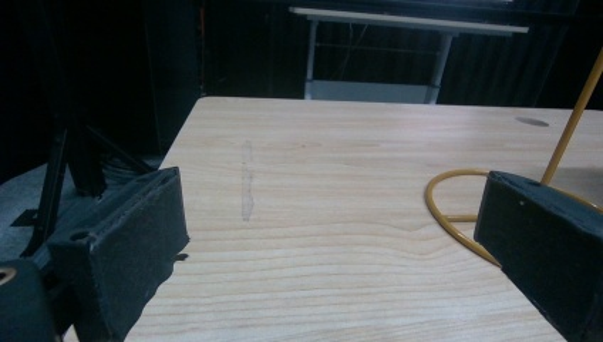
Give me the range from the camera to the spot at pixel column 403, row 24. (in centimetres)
Its depth is about 119.7 centimetres.
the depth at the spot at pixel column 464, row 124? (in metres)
I'd say 0.468 metres.
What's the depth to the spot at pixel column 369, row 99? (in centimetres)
Approximately 181.0 centimetres.
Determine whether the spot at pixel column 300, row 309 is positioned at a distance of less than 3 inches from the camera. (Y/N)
N
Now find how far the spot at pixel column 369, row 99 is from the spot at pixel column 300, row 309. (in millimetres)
Close to 1770 millimetres.
